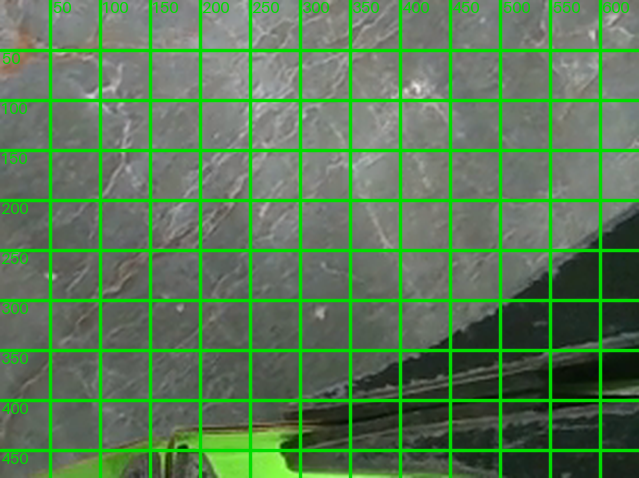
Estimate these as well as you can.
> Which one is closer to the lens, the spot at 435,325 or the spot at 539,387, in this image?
The spot at 539,387
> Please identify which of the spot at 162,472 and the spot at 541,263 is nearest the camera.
The spot at 162,472
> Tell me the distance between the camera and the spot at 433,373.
123 millimetres
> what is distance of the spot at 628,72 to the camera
250 millimetres
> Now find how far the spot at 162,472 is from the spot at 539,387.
56 millimetres
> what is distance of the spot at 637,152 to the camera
251 millimetres
